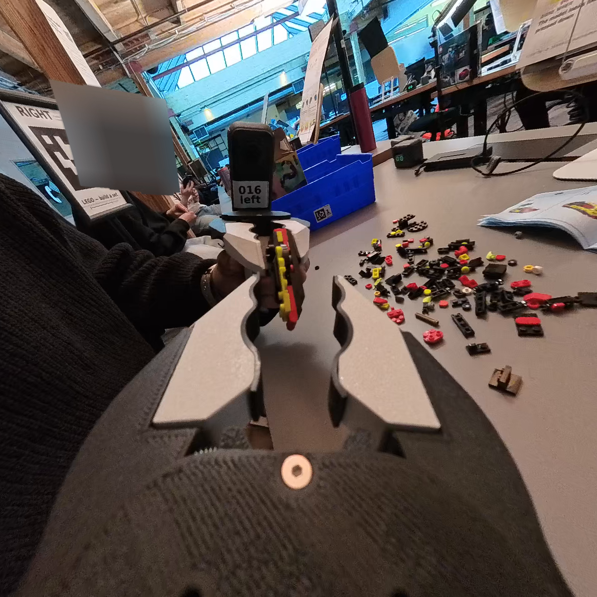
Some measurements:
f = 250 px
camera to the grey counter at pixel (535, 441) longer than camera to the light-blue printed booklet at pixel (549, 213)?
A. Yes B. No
B.
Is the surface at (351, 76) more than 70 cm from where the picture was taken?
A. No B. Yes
B.
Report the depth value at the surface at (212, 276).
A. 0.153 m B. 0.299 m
B.
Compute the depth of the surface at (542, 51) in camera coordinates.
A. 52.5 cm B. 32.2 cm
B.
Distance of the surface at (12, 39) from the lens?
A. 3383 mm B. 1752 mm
A.
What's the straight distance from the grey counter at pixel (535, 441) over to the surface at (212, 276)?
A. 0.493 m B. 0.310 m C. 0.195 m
B.
